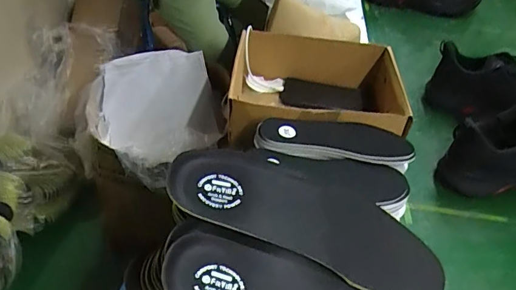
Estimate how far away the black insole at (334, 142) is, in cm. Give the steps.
Edges: (256, 128), (415, 153)
Real size ≈ 22.4 cm
Size in pixels = sqrt((415 - 256)^2 + (153 - 128)^2) = 161 px
Focal length ≈ 440 px
Depth = focal length * real size / size in pixels = 440 * 22.4 / 161 = 61.2 cm
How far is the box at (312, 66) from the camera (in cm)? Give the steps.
Edges: (227, 94), (406, 94)
Real size ≈ 32.4 cm
Size in pixels = 406 - 227 = 179 px
Depth = focal length * real size / size in pixels = 440 * 32.4 / 179 = 79.6 cm
